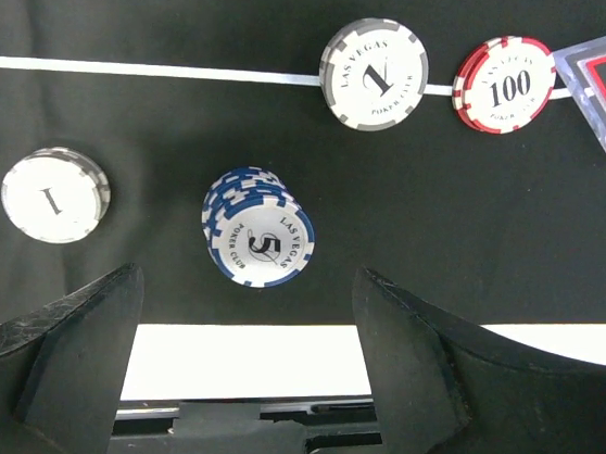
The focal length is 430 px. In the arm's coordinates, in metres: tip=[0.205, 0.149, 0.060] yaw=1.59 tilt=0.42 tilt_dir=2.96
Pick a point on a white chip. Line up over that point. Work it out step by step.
White chip: at (52, 200)
Where the gripper would land: (244, 249)
Error right in the picture ~ -0.078 m
Error up in the picture ~ 0.012 m
Picture right, in the arm's axes = (cos(yaw), sin(yaw)) = (cos(1.59), sin(1.59)) = (-0.019, 1.000)
Picture up, in the arm's axes = (-sin(yaw), cos(yaw)) = (-1.000, -0.019)
Move = error right * picture right + error up * picture up = -0.078 * (-0.019, 1.000) + 0.012 * (-1.000, -0.019) = (-0.011, -0.078) m
Target = tip + move = (0.205, 0.149) + (-0.011, -0.078) = (0.194, 0.071) m
Length of the move = sqrt((-0.011)**2 + (-0.078)**2) = 0.079 m
Lined up before the move (within 0.02 m)? 0.079 >= 0.02, so no
